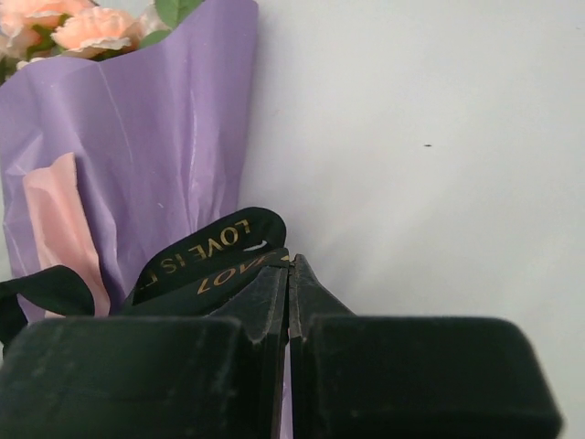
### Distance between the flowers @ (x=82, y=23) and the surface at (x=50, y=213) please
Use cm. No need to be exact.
approximately 15 cm

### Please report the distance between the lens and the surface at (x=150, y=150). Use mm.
approximately 235 mm

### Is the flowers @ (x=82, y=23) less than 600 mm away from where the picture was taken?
yes

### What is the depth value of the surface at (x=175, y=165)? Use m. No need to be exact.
approximately 0.24 m

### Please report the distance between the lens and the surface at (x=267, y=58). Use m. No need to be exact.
approximately 0.33 m

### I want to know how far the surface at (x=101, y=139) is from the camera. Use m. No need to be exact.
approximately 0.22 m

